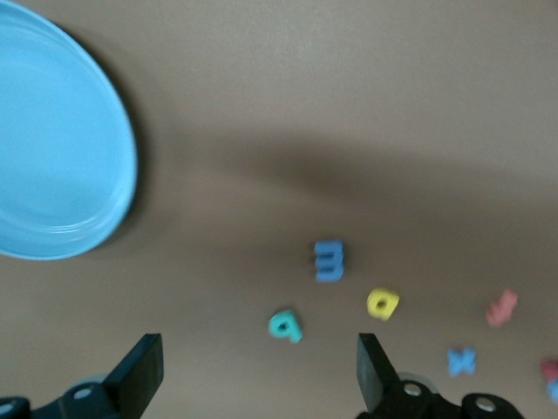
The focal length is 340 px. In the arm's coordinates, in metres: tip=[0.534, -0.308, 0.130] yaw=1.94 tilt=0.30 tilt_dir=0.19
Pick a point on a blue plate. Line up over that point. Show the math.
Blue plate: at (68, 161)
Where the gripper would land: (278, 222)
Error right in the image ≈ -0.173 m
Error up in the image ≈ 0.057 m
Image right, in the arm's axes = (cos(yaw), sin(yaw)) = (cos(1.94), sin(1.94)) = (-0.361, 0.933)
Image up, in the arm's axes = (-sin(yaw), cos(yaw)) = (-0.933, -0.361)
Move = error right × image right + error up × image up = -0.173 × (-0.361, 0.933) + 0.057 × (-0.933, -0.361) = (0.009, -0.182) m
Target = tip + move = (0.534, -0.308) + (0.009, -0.182) = (0.543, -0.490) m
Distance to move = √(0.009² + (-0.182)²) = 0.182 m
Already lined up (within 0.02 m)? 0.182 ≥ 0.02, so no
